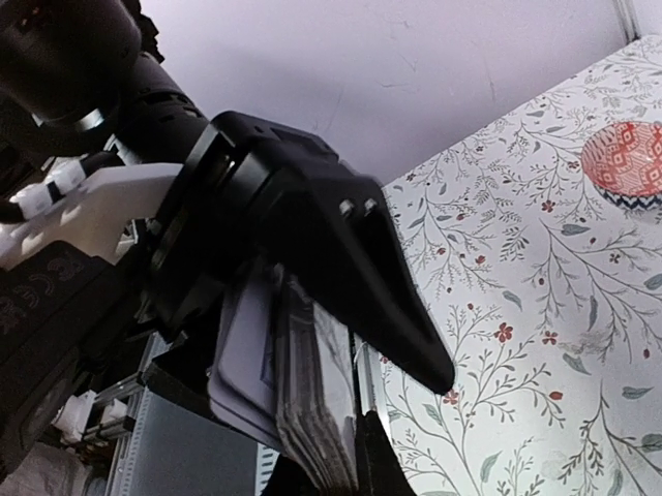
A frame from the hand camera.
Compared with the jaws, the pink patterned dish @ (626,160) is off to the right.
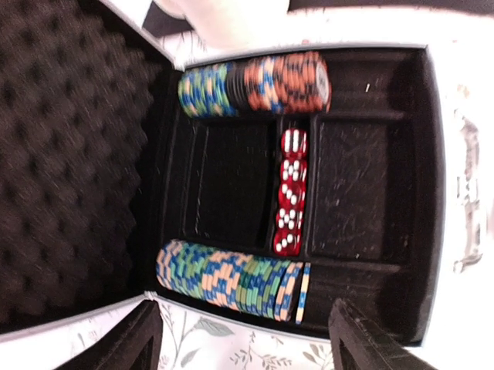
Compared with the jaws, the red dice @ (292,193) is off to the right.
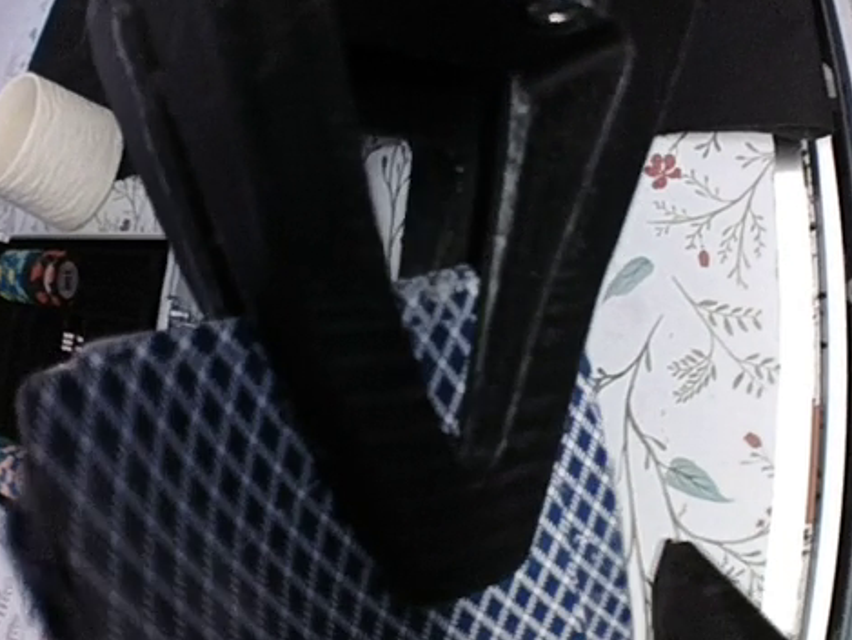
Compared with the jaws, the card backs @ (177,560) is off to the left.
